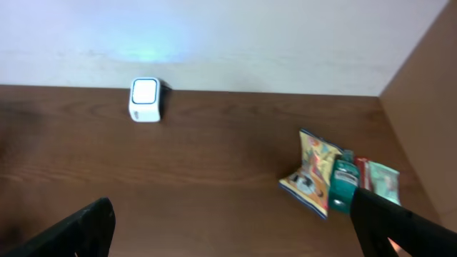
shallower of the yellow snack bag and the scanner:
yellow snack bag
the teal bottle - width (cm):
7.3
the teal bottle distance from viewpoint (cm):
60.6
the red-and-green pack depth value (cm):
62.6
